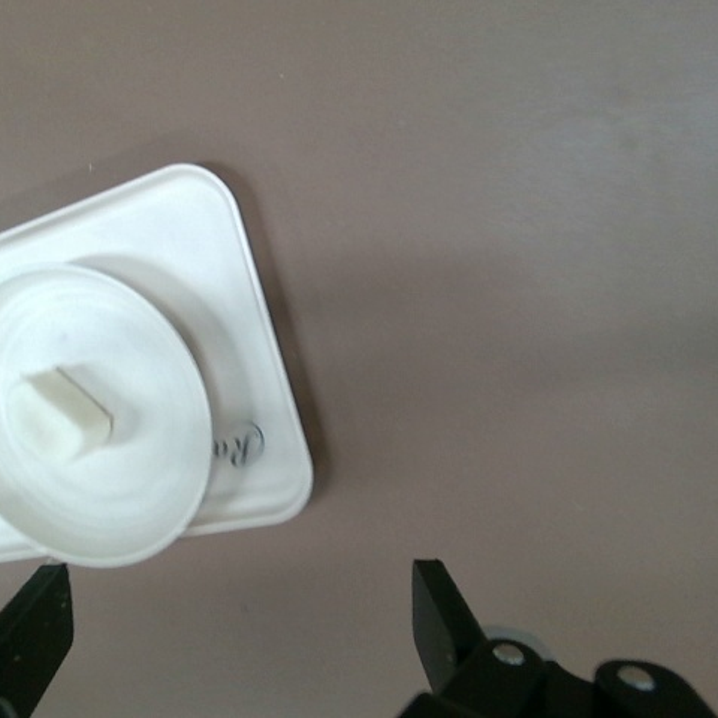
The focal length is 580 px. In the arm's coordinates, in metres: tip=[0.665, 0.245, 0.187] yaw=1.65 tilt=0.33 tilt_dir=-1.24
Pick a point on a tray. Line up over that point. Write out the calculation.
Tray: at (247, 299)
Going straight down, the gripper lands at: (361, 400)
Offset right in the image ≈ -0.069 m
Offset up in the image ≈ 0.059 m
Image right, in the arm's axes = (cos(yaw), sin(yaw)) = (cos(1.65), sin(1.65)) = (-0.079, 0.997)
Image up, in the arm's axes = (-sin(yaw), cos(yaw)) = (-0.997, -0.079)
Move = offset right * image right + offset up * image up = -0.069 * (-0.079, 0.997) + 0.059 * (-0.997, -0.079) = (-0.053, -0.073) m
Goal = tip + move = (0.665, 0.245) + (-0.053, -0.073) = (0.612, 0.172) m
Length of the move = sqrt((-0.053)^2 + (-0.073)^2) = 0.090 m
Lined up to begin with (within 0.02 m)? 0.090 >= 0.02, so no
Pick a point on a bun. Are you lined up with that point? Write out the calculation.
Bun: at (68, 412)
Going straight down, the gripper lands at: (361, 400)
Offset right in the image ≈ -0.173 m
Offset up in the image ≈ -0.008 m
Image right, in the arm's axes = (cos(yaw), sin(yaw)) = (cos(1.65), sin(1.65)) = (-0.079, 0.997)
Image up, in the arm's axes = (-sin(yaw), cos(yaw)) = (-0.997, -0.079)
Move = offset right * image right + offset up * image up = -0.173 * (-0.079, 0.997) + (-0.008) * (-0.997, -0.079) = (0.022, -0.172) m
Goal = tip + move = (0.665, 0.245) + (0.022, -0.172) = (0.687, 0.073) m
Length of the move = sqrt(0.022^2 + (-0.172)^2) = 0.173 m
Lined up (within 0.02 m)? 0.173 >= 0.02, so no
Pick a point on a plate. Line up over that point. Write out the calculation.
Plate: at (120, 488)
Going straight down, the gripper lands at: (361, 400)
Offset right in the image ≈ -0.166 m
Offset up in the image ≈ -0.073 m
Image right, in the arm's axes = (cos(yaw), sin(yaw)) = (cos(1.65), sin(1.65)) = (-0.079, 0.997)
Image up, in the arm's axes = (-sin(yaw), cos(yaw)) = (-0.997, -0.079)
Move = offset right * image right + offset up * image up = -0.166 * (-0.079, 0.997) + (-0.073) * (-0.997, -0.079) = (0.086, -0.160) m
Goal = tip + move = (0.665, 0.245) + (0.086, -0.160) = (0.751, 0.085) m
Length of the move = sqrt(0.086^2 + (-0.160)^2) = 0.182 m
Lined up to begin with (within 0.02 m)? 0.182 >= 0.02, so no
